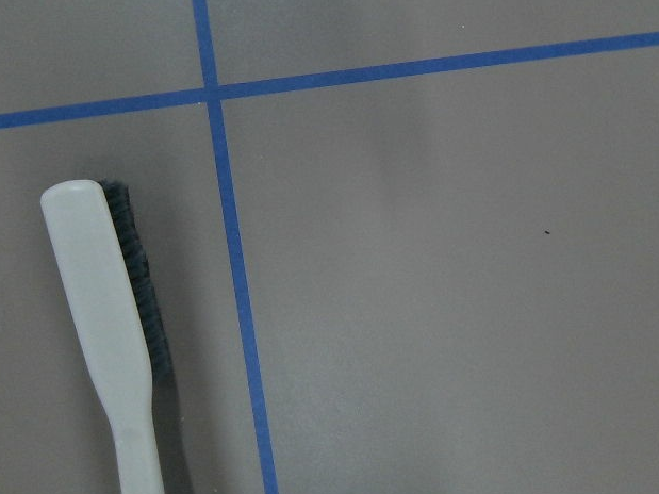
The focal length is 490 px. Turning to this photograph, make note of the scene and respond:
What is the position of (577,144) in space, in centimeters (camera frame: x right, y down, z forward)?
(18.7, -7.7, 36.9)

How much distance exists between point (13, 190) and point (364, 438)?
313 mm

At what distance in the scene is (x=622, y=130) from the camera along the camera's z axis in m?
0.371

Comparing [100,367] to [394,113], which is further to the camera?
[394,113]

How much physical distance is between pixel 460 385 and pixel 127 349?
0.239 meters

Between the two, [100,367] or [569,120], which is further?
[569,120]

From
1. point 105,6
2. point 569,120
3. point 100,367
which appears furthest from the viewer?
point 569,120

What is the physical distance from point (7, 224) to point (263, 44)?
0.223 m

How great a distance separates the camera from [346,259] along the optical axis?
0.365 meters

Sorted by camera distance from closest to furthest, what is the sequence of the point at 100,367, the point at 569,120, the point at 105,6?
the point at 100,367
the point at 105,6
the point at 569,120

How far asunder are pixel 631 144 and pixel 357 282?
0.233 metres

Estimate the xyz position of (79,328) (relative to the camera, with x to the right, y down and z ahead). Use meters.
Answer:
(-0.154, 0.050, 0.303)

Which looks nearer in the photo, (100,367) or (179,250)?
(100,367)

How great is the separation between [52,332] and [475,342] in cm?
31.1

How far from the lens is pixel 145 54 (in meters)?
0.348

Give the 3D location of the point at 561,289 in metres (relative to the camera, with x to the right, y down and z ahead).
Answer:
(0.177, 0.032, 0.375)

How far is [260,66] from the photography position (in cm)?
35.3

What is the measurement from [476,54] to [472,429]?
11.10 inches

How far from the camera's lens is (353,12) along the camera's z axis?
354 mm

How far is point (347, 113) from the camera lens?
14.12 inches

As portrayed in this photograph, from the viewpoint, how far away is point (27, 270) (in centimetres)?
35.2

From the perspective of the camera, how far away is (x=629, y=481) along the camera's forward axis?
388 millimetres

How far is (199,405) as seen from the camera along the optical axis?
0.365m
